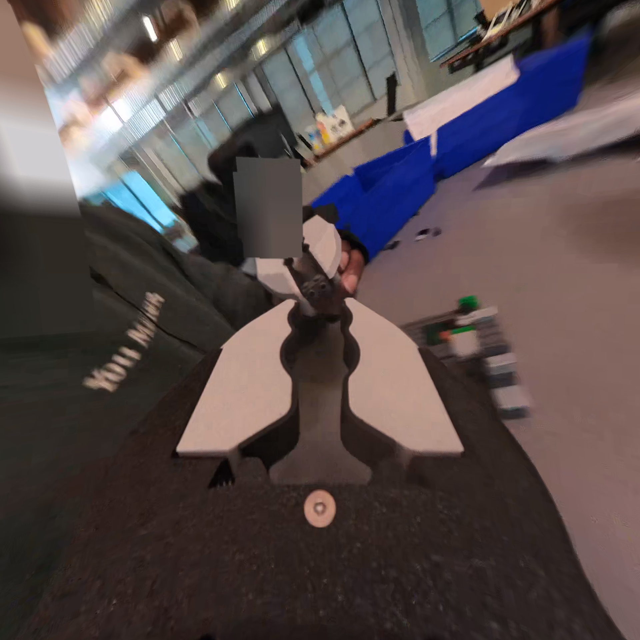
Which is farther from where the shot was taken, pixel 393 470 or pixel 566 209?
pixel 566 209

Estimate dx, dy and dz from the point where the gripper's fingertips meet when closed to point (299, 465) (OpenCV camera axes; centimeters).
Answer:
(-1.9, 14.1, 10.0)

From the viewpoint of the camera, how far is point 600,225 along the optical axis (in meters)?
0.281

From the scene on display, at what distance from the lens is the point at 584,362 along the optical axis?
0.196 m

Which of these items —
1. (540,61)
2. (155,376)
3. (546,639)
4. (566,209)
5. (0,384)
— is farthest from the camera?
(540,61)

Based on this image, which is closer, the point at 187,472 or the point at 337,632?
the point at 337,632

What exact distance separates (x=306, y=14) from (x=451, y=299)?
286.06 inches

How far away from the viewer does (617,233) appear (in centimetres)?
26.3

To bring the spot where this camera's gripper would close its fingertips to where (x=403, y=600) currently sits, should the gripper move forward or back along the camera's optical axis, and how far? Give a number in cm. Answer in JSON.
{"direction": "back", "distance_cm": 10.5}

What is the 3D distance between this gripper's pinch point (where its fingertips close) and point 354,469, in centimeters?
15.2

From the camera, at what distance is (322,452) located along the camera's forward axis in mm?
244

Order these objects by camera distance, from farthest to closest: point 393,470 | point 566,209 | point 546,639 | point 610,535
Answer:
point 566,209 > point 610,535 > point 393,470 > point 546,639

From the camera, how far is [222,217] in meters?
1.307

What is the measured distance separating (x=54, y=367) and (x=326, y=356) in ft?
0.818

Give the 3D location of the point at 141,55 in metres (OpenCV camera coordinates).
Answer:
(-2.791, -4.143, 4.206)

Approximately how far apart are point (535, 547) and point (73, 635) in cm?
7.3

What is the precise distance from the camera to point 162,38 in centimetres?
418.0

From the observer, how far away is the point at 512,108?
1.708 ft

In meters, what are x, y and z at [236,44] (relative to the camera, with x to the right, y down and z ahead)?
(-1.419, -4.694, 4.581)

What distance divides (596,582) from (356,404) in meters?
0.164

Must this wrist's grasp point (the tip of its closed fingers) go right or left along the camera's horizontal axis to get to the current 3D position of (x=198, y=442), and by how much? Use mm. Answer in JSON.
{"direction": "left", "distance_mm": 29}

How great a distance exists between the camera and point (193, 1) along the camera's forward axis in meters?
3.921

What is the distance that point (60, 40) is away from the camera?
8.641 ft

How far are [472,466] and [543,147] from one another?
1.780 ft

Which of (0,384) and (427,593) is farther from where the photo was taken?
(0,384)

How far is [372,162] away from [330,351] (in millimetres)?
513

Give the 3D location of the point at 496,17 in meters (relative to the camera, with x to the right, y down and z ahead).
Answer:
(1.530, -2.628, 2.332)
